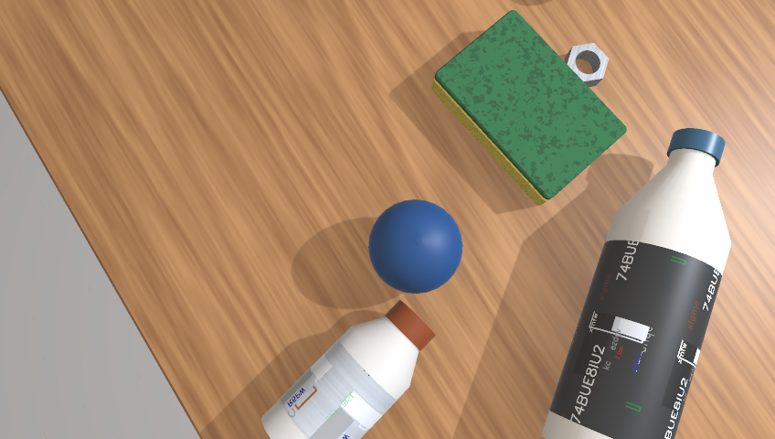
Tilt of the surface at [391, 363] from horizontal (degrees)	31
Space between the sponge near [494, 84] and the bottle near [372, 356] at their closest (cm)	10.9
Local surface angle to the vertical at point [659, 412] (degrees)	74
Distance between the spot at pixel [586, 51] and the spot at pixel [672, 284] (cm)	16.9
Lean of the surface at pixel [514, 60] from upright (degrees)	90
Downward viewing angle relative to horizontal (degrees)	81
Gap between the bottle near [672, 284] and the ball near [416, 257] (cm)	7.9
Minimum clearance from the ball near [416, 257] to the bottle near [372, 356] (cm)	0.5
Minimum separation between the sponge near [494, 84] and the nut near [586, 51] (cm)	0.6
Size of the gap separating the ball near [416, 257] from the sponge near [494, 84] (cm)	5.4
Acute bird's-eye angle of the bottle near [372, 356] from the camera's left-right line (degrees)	45
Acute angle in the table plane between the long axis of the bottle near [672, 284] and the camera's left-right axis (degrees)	69
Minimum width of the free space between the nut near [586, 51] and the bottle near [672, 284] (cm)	5.8
